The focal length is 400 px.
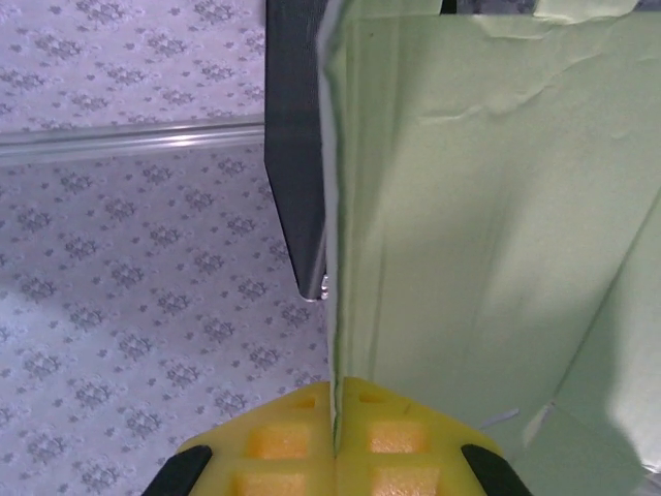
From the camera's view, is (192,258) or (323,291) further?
(192,258)

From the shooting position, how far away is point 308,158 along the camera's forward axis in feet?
0.943

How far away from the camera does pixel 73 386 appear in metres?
0.599

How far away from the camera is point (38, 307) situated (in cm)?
61.7

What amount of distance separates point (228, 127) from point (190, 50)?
191mm

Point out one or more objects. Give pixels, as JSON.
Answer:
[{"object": "paper box", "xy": [486, 227]}]

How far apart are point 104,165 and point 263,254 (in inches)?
12.40

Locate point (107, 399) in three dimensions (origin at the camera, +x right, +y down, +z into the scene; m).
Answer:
(-0.338, 0.228, 0.603)

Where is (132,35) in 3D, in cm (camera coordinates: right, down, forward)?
(-25.7, -27.4, 51.5)

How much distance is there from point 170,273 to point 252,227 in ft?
0.517

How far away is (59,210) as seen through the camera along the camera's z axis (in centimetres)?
66.0

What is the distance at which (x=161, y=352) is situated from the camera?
636 millimetres

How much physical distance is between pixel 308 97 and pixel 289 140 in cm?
8.0

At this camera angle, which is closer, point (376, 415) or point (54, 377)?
point (376, 415)

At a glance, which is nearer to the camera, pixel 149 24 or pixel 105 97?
pixel 149 24

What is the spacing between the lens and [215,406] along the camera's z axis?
2.073ft

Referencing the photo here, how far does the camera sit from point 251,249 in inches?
28.02

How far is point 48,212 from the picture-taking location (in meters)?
0.656
